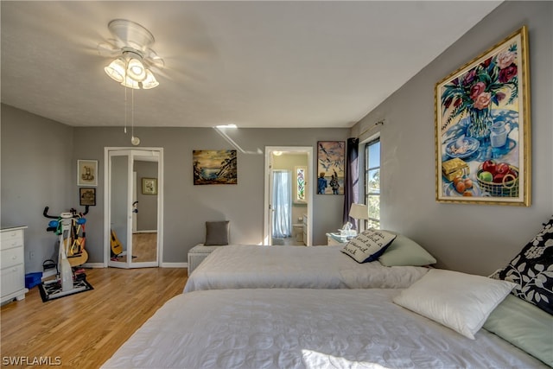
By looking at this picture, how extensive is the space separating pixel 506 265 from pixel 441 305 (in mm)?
490

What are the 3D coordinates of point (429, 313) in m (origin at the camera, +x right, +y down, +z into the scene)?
(0.79, 0.66, 1.14)

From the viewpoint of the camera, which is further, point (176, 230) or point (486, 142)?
point (176, 230)

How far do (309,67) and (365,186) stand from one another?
2.28 metres

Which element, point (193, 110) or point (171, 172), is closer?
point (193, 110)

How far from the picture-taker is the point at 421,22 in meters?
1.51

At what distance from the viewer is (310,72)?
2160 millimetres

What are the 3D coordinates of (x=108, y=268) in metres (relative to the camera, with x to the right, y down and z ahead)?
(-3.06, 1.53, 4.04)

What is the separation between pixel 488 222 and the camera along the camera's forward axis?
147cm

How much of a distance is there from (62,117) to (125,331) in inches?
137

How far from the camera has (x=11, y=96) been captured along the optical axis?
9.07 ft

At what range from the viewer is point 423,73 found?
210 cm

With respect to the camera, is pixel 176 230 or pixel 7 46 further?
pixel 176 230

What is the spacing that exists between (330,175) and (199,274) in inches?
117

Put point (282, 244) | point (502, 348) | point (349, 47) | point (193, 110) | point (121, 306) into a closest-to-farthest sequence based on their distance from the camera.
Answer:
point (502, 348) → point (349, 47) → point (121, 306) → point (193, 110) → point (282, 244)

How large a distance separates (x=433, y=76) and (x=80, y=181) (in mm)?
5555

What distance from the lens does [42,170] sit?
3555 mm

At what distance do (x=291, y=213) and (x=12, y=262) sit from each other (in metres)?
5.44

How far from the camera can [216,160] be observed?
419 centimetres

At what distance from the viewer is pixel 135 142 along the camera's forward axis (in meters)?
2.76

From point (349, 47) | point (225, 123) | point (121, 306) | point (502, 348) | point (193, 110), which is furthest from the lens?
point (225, 123)

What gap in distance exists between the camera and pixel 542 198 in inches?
45.8

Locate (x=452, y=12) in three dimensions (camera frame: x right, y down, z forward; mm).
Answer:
(1135, -1110, 1431)
